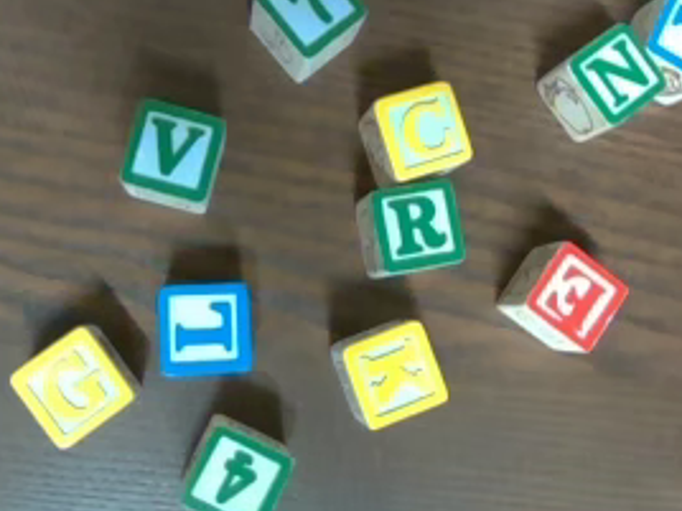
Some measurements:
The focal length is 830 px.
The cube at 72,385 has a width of 0.03 metres.
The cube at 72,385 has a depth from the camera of 0.27 metres.
